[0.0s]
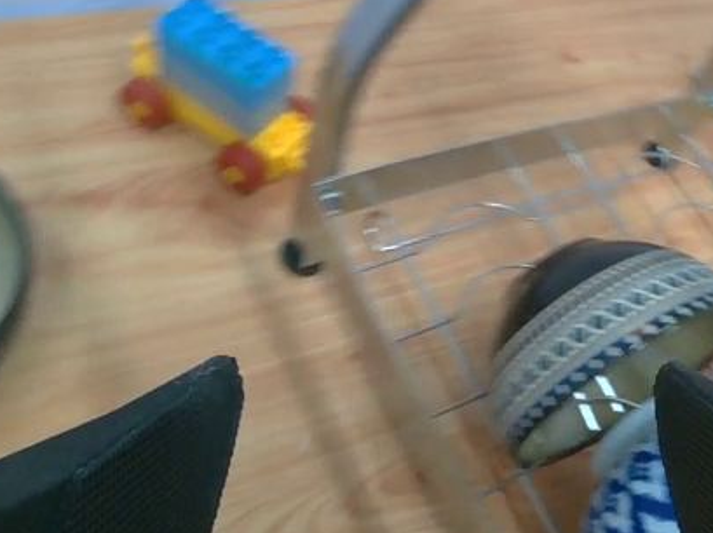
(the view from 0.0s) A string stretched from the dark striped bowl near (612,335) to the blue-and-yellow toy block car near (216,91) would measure 239 millimetres.
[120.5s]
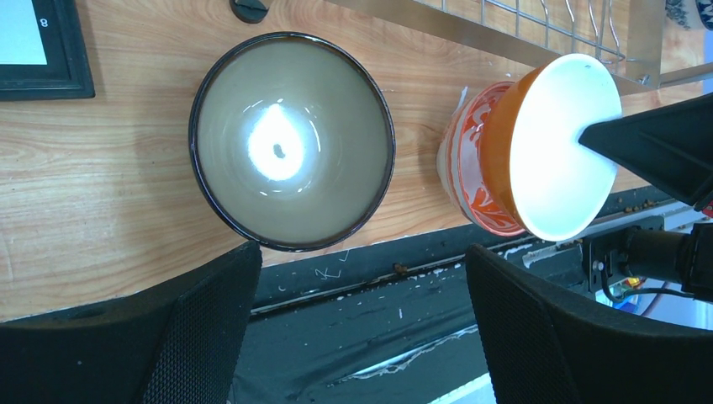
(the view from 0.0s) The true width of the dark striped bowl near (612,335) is 94 millimetres.
